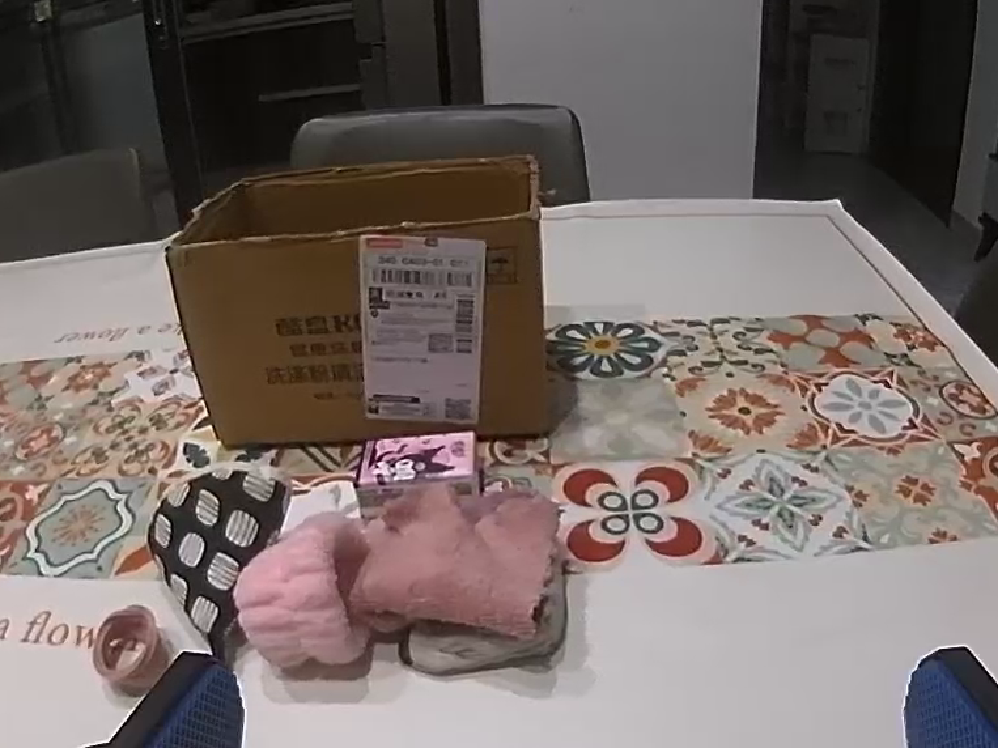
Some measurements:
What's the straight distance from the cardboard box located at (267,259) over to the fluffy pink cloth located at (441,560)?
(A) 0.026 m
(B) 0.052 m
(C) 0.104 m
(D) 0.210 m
D
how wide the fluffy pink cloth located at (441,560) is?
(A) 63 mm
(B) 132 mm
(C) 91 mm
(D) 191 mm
C
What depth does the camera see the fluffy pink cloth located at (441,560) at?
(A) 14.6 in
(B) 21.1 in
A
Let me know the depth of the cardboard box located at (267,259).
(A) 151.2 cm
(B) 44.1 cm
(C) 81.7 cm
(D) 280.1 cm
B
